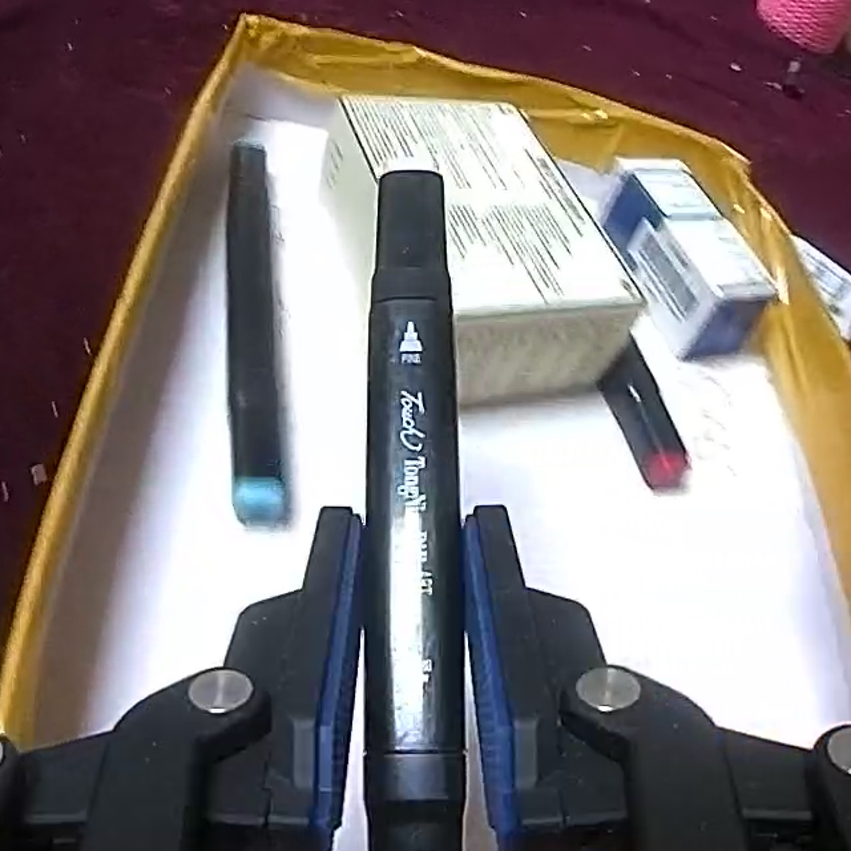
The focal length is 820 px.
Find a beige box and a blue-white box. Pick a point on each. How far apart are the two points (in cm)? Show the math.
Beige box: at (511, 249), depth ~ 24.1 cm
Blue-white box: at (690, 255), depth ~ 28.5 cm
Difference in the image plane ~ 7.2 cm
Depth difference = 28.5 - 24.1 = 4.4 cm
Total distance = sqrt(difference in the image plane**2 + depth difference**2) = sqrt(7.2**2 + 4.4**2) = 8.4 cm
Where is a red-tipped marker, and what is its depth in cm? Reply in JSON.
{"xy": [646, 415], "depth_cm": 25.4}
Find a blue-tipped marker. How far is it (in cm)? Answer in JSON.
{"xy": [254, 329], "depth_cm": 23.4}
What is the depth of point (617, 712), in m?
0.077
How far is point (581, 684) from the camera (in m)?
0.081
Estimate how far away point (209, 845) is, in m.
0.063
